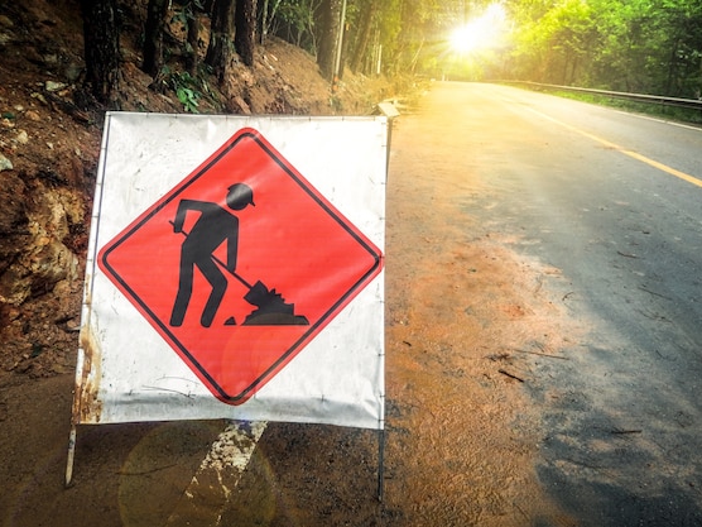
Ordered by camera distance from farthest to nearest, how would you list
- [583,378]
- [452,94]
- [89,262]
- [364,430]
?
[452,94] > [583,378] > [364,430] > [89,262]

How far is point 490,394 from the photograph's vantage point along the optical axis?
2664 millimetres

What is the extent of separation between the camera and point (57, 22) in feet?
14.3

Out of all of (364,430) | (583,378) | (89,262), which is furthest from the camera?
(583,378)

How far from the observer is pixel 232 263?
6.61ft

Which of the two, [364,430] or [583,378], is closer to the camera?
[364,430]

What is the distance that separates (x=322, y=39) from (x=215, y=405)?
12278mm

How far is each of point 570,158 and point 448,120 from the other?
20.4 ft

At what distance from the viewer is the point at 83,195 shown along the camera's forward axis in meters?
3.33

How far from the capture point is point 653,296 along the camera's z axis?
379 cm

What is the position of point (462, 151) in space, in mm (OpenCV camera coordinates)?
(2367, -2385, 9565)

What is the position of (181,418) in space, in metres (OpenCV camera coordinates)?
(-0.75, 0.69, 1.97)

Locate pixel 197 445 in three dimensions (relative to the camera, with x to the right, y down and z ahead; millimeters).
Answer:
(-754, 893, 2186)

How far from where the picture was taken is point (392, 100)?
14.7 m

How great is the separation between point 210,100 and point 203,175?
4454 mm

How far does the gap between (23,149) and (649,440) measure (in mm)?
4229

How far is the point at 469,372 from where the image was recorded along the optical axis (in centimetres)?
286

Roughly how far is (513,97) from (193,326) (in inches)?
1046

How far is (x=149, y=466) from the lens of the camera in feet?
6.71

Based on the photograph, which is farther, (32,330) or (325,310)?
(32,330)

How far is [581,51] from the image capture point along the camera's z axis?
36379mm

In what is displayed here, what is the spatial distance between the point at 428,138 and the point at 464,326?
8.46 meters

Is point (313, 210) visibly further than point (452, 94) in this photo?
No
